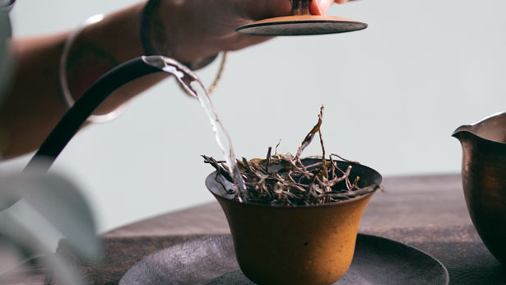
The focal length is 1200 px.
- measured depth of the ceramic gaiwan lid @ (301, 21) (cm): 71
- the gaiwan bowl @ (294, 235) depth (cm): 66
